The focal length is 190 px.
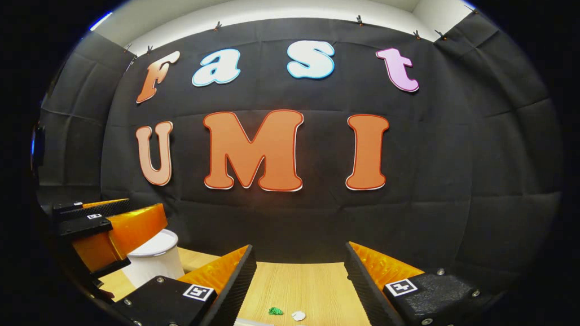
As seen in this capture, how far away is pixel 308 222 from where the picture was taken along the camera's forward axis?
0.61 m

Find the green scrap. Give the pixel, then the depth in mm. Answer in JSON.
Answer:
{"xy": [275, 312], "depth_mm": 339}

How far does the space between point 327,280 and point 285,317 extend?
0.25 meters

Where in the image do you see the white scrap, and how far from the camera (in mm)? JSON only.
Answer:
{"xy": [298, 316], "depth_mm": 319}

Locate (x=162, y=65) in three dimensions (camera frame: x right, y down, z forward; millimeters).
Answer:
(-651, -605, 662)

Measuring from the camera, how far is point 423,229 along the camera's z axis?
55.8 cm

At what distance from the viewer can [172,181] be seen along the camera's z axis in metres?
0.65

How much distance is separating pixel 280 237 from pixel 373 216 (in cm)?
34.9

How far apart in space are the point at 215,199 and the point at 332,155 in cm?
45.4

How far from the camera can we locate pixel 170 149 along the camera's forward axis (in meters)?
0.64

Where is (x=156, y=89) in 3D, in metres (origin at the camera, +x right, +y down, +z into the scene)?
(-0.631, -0.422, 0.657)

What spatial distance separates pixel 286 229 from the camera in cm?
62.2

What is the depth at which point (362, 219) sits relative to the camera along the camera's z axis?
0.59 m

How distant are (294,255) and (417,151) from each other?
0.64 metres

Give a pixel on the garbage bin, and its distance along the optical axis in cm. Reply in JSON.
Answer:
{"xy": [157, 263], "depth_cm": 28.1}

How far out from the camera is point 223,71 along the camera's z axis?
0.62 m

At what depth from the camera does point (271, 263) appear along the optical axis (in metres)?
0.66
